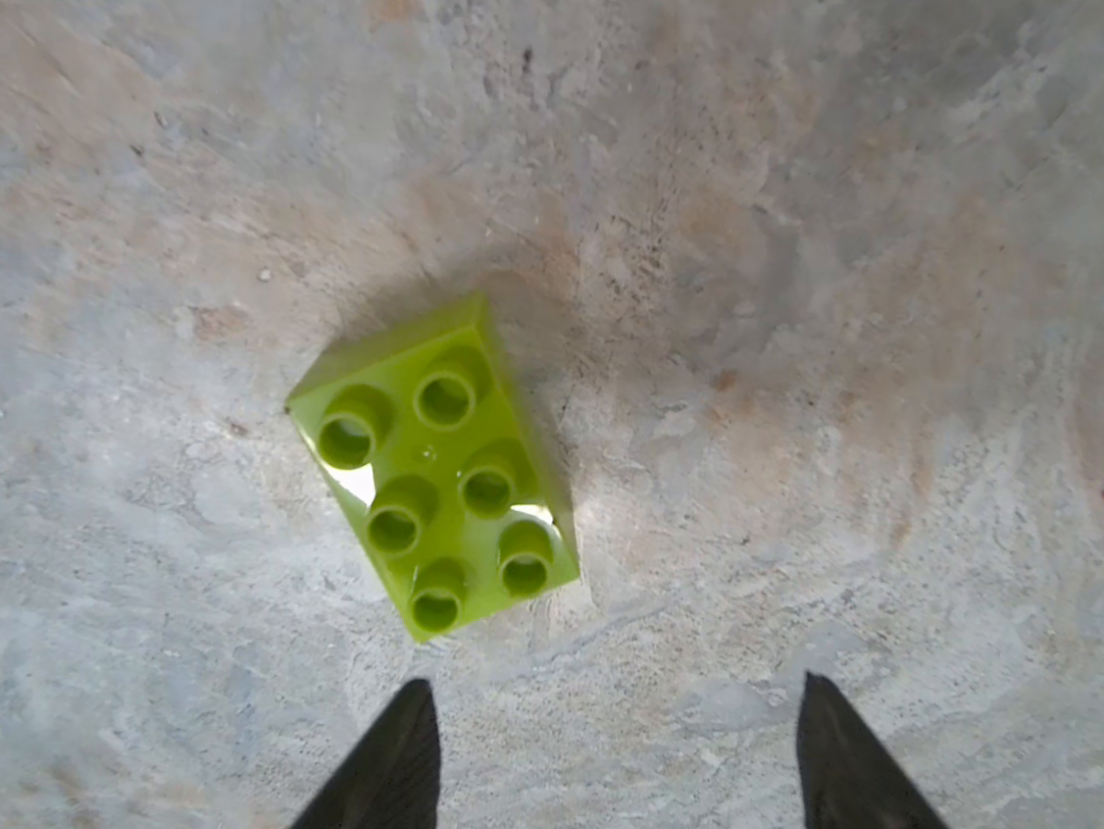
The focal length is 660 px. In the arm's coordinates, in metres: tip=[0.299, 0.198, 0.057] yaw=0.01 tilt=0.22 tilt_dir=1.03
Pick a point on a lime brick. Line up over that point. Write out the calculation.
Lime brick: pixel (434, 465)
Where the gripper would land: (592, 525)
Gap right in the image ≈ -0.027 m
Gap up in the image ≈ 0.026 m
Image right, in the arm's axes = (cos(yaw), sin(yaw)) = (cos(0.01), sin(0.01)) = (1.000, 0.010)
Image up, in the arm's axes = (-sin(yaw), cos(yaw)) = (-0.010, 1.000)
Move = gap right · image right + gap up · image up = -0.027 · (1.000, 0.010) + 0.026 · (-0.010, 1.000) = (-0.027, 0.026) m
Target = tip + move = (0.299, 0.198) + (-0.027, 0.026) = (0.272, 0.224) m
Distance to move = √((-0.027)² + 0.026²) = 0.037 m
Lined up before moving (within 0.02 m)? 0.037 ≥ 0.02, so no
